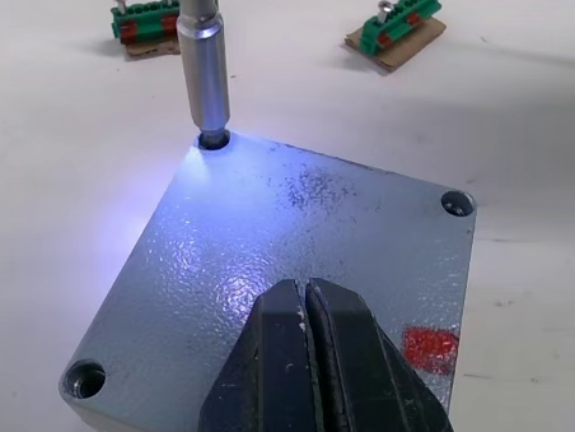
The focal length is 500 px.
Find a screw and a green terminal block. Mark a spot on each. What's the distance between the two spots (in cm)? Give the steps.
Screw: at (386, 8), depth ≈ 21.2 cm
Green terminal block: at (420, 5), depth ≈ 22.6 cm
Gap in the image plane ≈ 2.1 cm
Depth gap = 22.6 - 21.2 = 1.4 cm
Total distance = sqrt(gap in the image plane^2 + depth gap^2) = sqrt(2.1^2 + 1.4^2) = 2.5 cm
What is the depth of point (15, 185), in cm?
18.8
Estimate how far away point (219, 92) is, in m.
0.11
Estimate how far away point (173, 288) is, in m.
0.11
